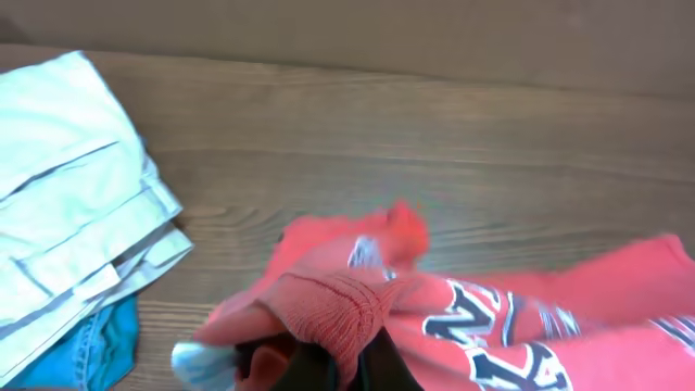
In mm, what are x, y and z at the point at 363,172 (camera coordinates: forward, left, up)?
(499, -19, 34)

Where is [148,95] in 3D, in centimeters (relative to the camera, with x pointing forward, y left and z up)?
(52.2, 30.1, 15.1)

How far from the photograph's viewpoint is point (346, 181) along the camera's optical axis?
490 millimetres

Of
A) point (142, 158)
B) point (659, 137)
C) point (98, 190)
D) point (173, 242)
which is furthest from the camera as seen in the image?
point (659, 137)

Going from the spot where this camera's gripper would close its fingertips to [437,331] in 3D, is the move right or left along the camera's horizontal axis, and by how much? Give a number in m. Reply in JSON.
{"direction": "right", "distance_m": 0.092}

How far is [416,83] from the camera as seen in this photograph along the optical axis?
1.898 ft

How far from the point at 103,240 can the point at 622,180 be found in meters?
0.688

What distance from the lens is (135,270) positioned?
387mm

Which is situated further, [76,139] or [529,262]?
[529,262]

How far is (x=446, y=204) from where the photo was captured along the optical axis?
0.490m

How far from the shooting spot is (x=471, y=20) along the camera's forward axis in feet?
1.591

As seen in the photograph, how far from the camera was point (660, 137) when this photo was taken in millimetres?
576

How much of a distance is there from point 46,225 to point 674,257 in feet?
2.431

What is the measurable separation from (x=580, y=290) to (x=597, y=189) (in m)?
0.174

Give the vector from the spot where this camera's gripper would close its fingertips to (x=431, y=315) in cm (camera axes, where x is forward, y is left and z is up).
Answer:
(27.8, -8.8, -9.3)

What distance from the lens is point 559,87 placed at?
1.967ft

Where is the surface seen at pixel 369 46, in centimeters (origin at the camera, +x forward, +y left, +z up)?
(53.5, -3.1, 22.9)

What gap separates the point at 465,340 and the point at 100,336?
375mm

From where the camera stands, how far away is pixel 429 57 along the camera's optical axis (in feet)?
1.801

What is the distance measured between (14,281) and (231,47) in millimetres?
405

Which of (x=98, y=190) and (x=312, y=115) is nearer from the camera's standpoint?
(x=98, y=190)

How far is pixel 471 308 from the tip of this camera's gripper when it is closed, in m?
0.330

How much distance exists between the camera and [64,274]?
32.2 cm

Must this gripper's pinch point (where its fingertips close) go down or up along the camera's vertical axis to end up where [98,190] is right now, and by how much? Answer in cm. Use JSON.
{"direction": "up", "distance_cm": 4.0}

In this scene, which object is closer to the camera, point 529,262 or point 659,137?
point 529,262

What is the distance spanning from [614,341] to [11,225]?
611mm

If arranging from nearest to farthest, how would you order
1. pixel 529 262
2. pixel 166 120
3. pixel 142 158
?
pixel 142 158 < pixel 529 262 < pixel 166 120
